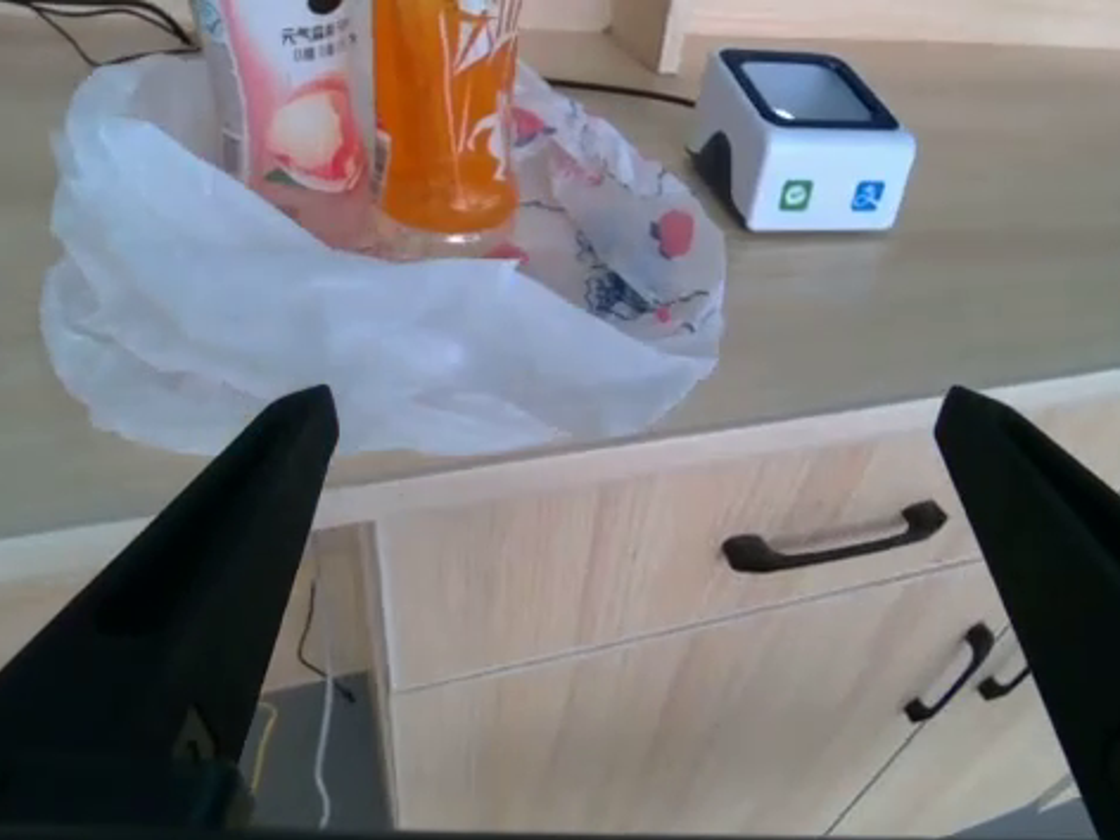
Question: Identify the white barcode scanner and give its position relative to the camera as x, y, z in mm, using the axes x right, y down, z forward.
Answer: (111, -161, 411)

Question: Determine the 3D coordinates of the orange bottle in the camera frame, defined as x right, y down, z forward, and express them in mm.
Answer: (-57, -166, 311)

